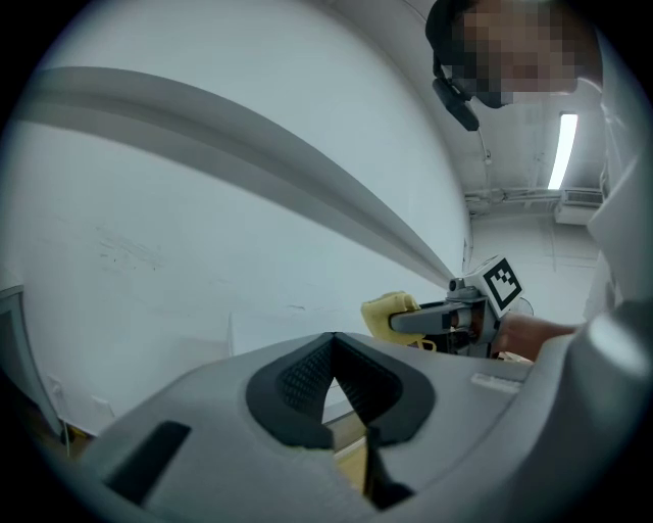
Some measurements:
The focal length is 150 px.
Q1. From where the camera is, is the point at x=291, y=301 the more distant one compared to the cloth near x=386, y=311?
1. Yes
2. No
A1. 1. Yes

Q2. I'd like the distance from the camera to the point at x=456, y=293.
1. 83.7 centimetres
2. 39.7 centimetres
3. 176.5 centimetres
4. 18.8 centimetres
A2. 4. 18.8 centimetres

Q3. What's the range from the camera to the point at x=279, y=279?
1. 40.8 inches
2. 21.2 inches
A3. 2. 21.2 inches

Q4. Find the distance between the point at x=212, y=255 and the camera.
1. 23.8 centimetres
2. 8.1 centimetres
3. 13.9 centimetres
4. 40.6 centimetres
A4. 4. 40.6 centimetres

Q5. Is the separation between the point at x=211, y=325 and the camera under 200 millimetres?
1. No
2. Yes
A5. 1. No

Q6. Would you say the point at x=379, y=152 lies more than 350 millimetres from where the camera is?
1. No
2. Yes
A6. 2. Yes

